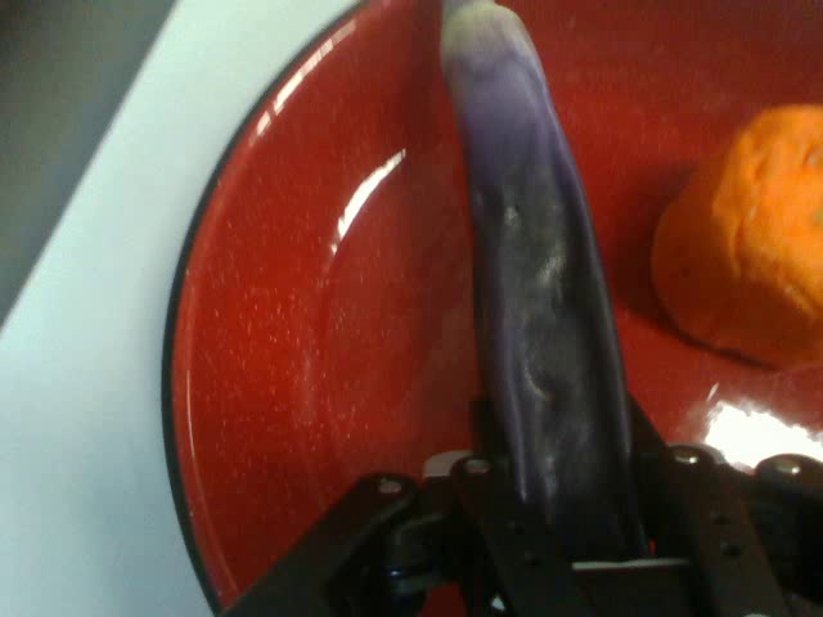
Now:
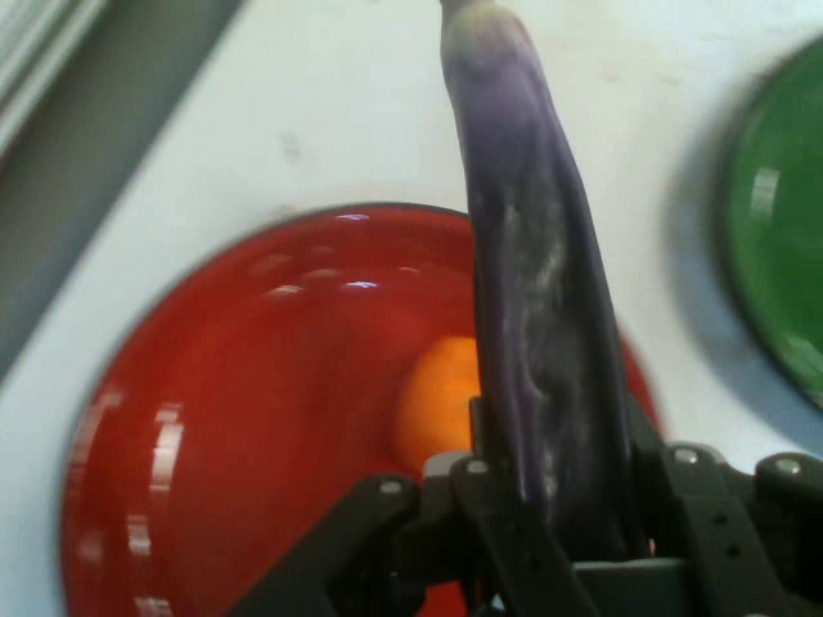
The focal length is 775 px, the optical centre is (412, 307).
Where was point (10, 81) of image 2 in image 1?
out of view
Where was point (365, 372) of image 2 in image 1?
[593, 194]
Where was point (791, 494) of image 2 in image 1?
on the gripper
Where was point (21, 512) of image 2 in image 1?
[93, 398]
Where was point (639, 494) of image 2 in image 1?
on the gripper
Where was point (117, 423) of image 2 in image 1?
[236, 262]
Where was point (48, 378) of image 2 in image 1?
[122, 207]
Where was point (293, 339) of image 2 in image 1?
hidden
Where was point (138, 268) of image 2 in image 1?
[243, 48]
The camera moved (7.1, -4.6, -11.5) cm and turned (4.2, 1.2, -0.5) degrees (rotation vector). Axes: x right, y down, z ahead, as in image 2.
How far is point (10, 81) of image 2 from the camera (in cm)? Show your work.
In image 1: out of view, so can't triangulate
Depth: about 39.5 cm
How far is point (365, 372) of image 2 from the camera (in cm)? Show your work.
In image 1: (593, 194)
Lens distortion: small
With the camera's turn undone = (593, 194) rotated by (-4.2, -1.2, 0.5) degrees = (575, 253)
Shift in x = 575 - 365 = 210 px
Pixels from centre = 575 - 412 = 163 px
Depth = (focal length * move right - pixels from centre * move ahead) / shift = (775 * 7.1 - 163 * (-11.5)) / 210 = (5502.5 - (-1874.5)) / 210 = 7377 / 210 = 35.1 cm
